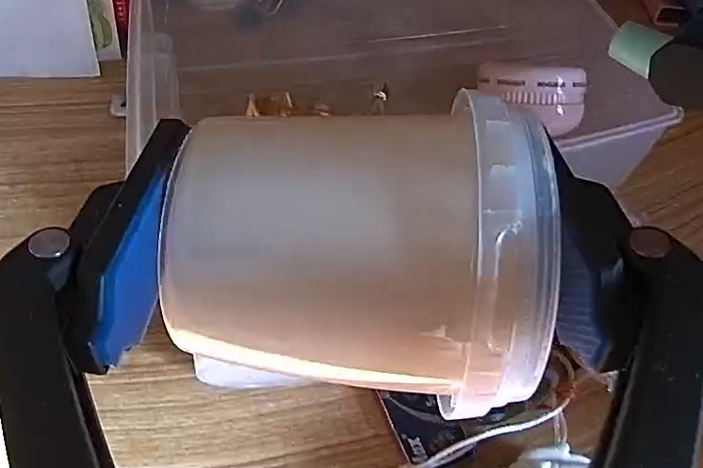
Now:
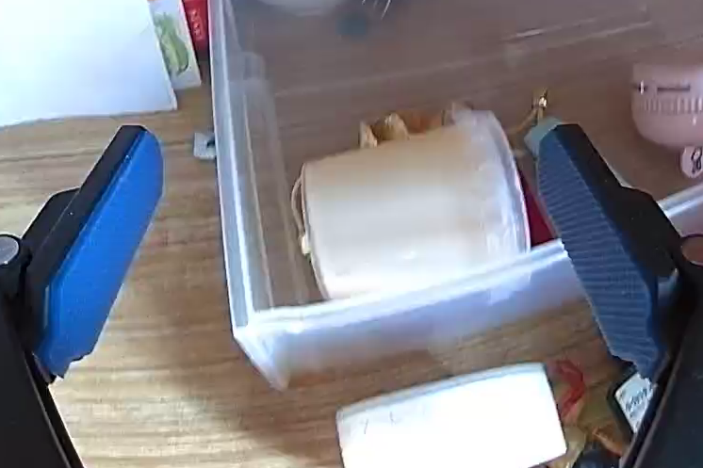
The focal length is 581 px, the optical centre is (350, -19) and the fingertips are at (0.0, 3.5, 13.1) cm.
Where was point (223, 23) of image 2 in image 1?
[141, 8]
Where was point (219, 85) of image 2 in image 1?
[133, 58]
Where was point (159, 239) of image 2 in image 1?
[77, 177]
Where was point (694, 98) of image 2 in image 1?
[527, 92]
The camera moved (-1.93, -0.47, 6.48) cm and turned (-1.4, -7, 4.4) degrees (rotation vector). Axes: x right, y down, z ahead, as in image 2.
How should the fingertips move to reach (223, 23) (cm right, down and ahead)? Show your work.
Match in image 1: (141, 8)
Lens distortion: too large to triangulate
Depth by eye ≈ 21.4 cm
Right of the camera = (x − centre x) × depth ÷ focal length = (223 − 350) × 21.4 ÷ 581 = -4.7 cm
Down from the camera = (y − centre y) × depth ÷ focal length = (23 − (-19)) × 21.4 ÷ 581 = 1.5 cm
From the fingertips = (right, down, depth) − fingertips = (-4.7, 1.5, 21.4) − (0.0, 3.5, 13.1) = (-4.7, -2.0, 8.3) cm
Is that point where the fingertips would close? no
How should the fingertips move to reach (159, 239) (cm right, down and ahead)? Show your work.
Match in image 1: (77, 177)
Lens distortion: large, but it mostly cancels out here
Without the rotation = (77, 177) rotated by (1.4, 7, -4.4) degrees = (175, 169)
Disparity in y = 169 − 239 = -70 px
Pixels from centre = 169 − (-19) = 188 px
Depth = (focal length × move down − pixels from centre × move ahead) ÷ disparity = (581 × (-0.47) − 188 × 6.48) ÷ (-70) = (-273.07 − 1218.24) ÷ (-70) = -1491.31 ÷ (-70) = 21.3 cm
Right of the camera ≈ -7.9 cm
Down from the camera ≈ 10.6 cm
From the fingertips = (right, down, depth) − fingertips = (-7.9, 10.6, 21.3) − (0.0, 3.5, 13.1) = (-7.9, 7.1, 8.2) cm
Is that point where the fingertips would close? no
